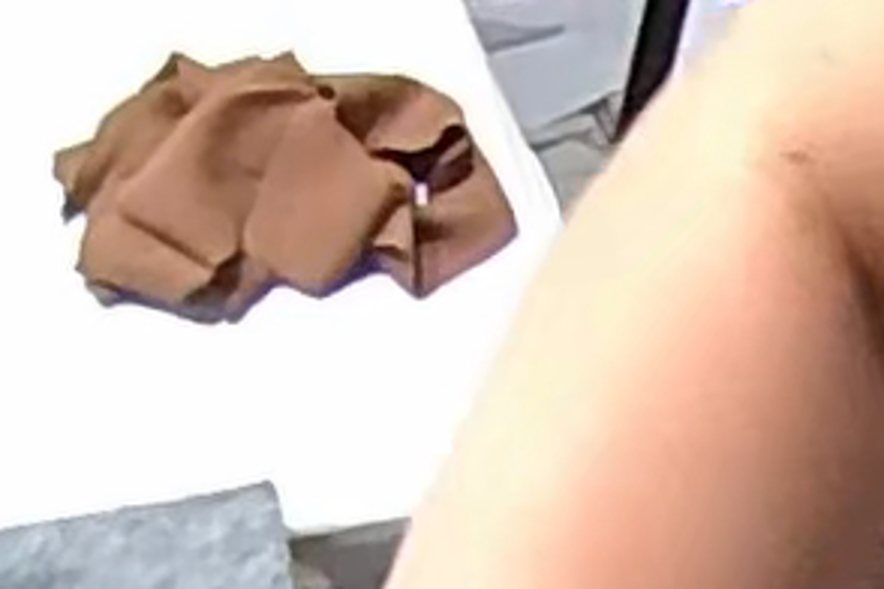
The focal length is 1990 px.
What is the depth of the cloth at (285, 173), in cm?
91.1
